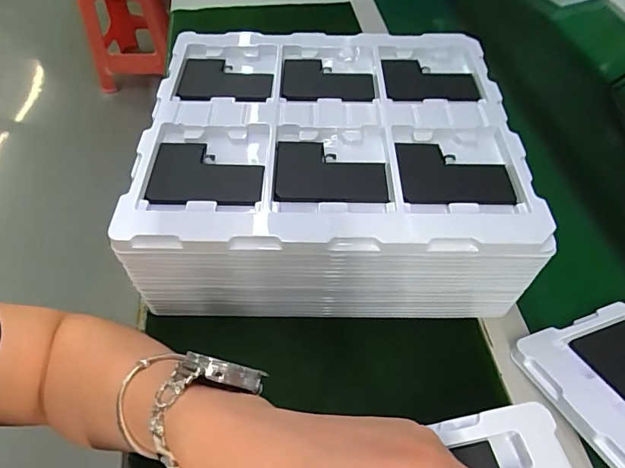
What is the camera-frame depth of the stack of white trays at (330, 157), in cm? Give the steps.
Edge pixels: (111, 219), (555, 224)
Physical size parallel to the image plane ≈ 43.0 cm
Size in pixels = √((555 − 111)² + (224 − 219)²) = 444 px
Focal length ≈ 440 px
Depth = focal length × physical size / size in pixels = 440 × 43.0 / 444 = 42.6 cm
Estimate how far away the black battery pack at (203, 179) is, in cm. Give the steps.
Edge pixels: (150, 175), (263, 176)
Physical size parallel to the image plane ≈ 9.1 cm
Size in pixels = √((263 − 150)² + (176 − 175)²) = 113 px
Depth = focal length × physical size / size in pixels = 440 × 9.1 / 113 = 35.4 cm
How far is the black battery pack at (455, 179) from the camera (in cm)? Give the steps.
Edge pixels: (399, 174), (508, 174)
Physical size parallel to the image plane ≈ 8.9 cm
Size in pixels = 508 − 399 = 109 px
Depth = focal length × physical size / size in pixels = 440 × 8.9 / 109 = 35.9 cm
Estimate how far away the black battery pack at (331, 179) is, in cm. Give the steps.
Edge pixels: (273, 173), (385, 173)
Physical size parallel to the image plane ≈ 9.2 cm
Size in pixels = 385 − 273 = 112 px
Depth = focal length × physical size / size in pixels = 440 × 9.2 / 112 = 36.1 cm
